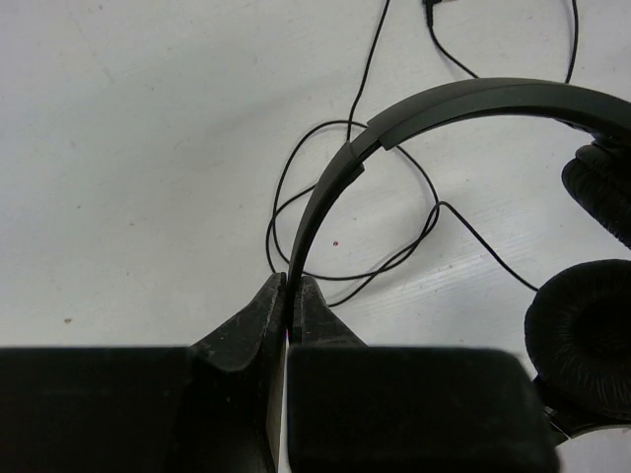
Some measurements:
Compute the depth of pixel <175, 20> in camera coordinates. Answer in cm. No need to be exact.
roughly 31 centimetres

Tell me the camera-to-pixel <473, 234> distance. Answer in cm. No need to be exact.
roughly 32 centimetres

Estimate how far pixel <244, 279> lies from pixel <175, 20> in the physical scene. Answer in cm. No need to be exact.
roughly 22 centimetres

